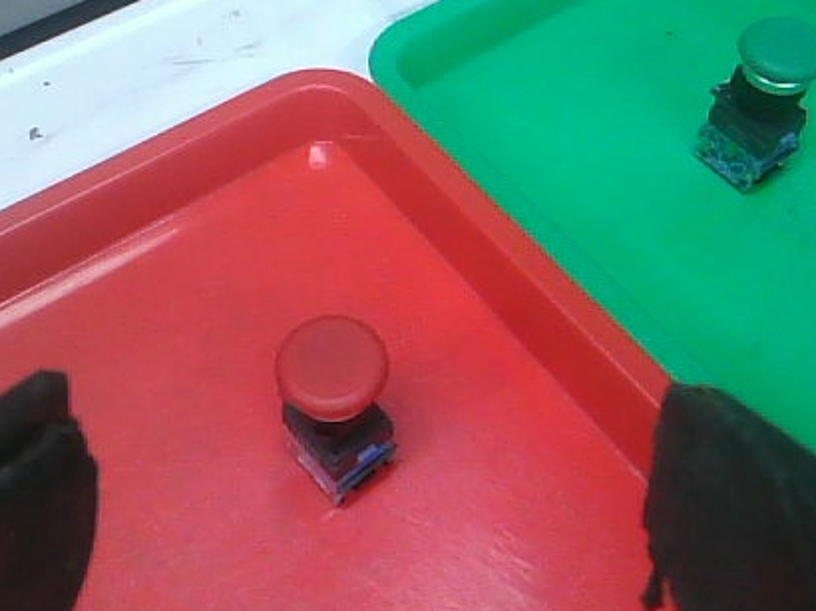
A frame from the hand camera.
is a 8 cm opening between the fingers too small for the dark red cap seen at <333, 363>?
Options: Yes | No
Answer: No
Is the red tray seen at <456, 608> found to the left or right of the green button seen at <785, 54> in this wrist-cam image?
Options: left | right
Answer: left
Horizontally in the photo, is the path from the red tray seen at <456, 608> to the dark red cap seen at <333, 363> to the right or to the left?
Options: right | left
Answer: left
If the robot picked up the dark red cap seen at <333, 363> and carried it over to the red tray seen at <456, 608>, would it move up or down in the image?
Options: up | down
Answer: down
